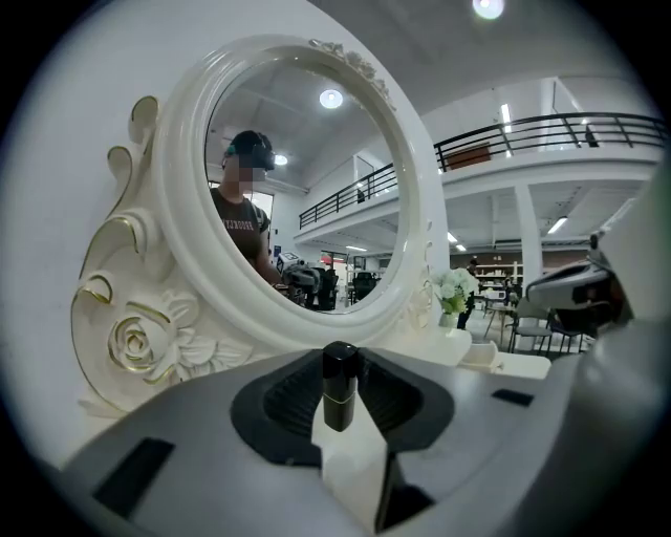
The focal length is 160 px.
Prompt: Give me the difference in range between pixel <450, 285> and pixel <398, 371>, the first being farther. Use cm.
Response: It's 33.3 centimeters deeper.

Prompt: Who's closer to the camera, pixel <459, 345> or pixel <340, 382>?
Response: Pixel <340, 382> is closer to the camera.

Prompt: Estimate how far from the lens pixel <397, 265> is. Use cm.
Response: That's 35.5 centimeters.

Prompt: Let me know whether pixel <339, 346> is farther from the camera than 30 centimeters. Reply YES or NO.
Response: NO

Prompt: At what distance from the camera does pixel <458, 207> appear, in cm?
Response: That's 259.5 centimeters.

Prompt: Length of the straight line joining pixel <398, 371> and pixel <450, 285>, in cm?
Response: About 44.7 centimeters.

